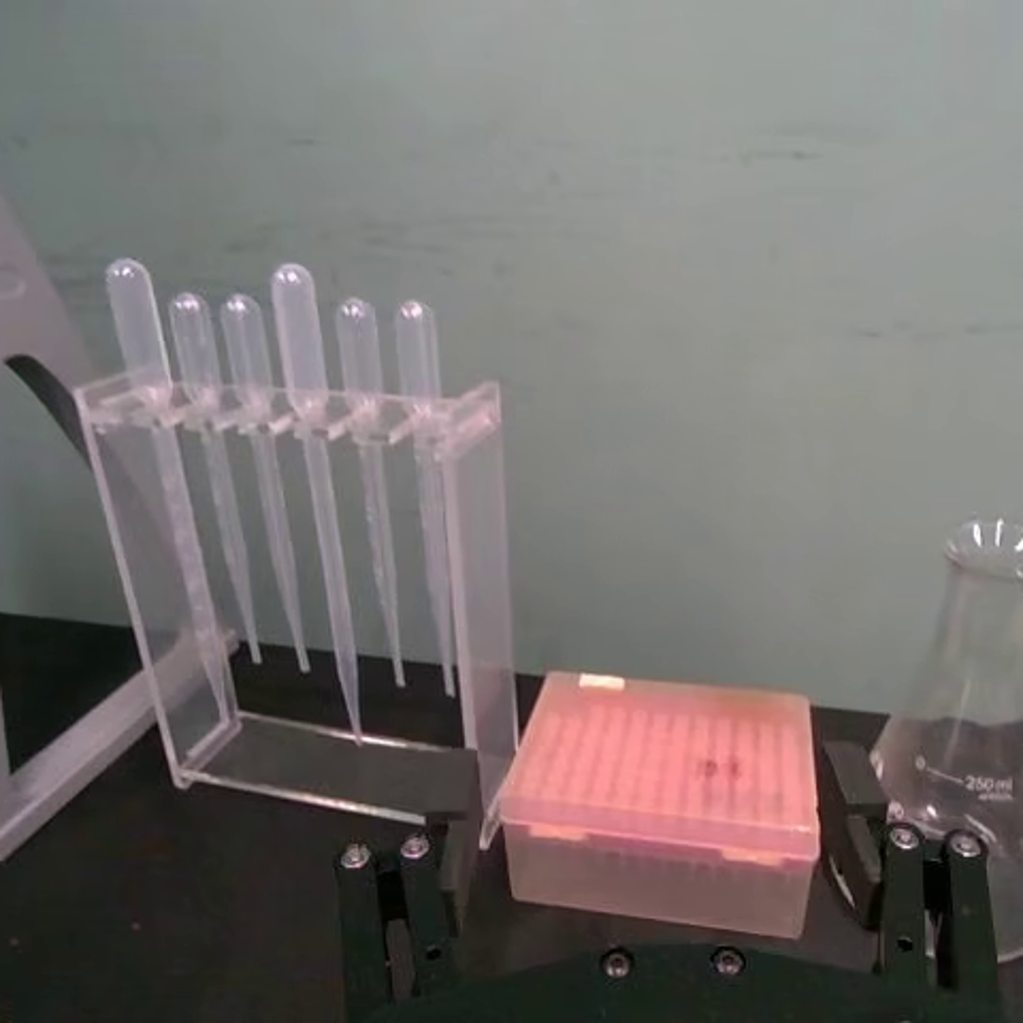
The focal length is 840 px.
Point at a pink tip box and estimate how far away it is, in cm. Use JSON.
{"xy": [668, 800], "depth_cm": 30.6}
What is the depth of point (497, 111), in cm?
62.6
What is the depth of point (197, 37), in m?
0.647
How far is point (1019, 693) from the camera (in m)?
0.281
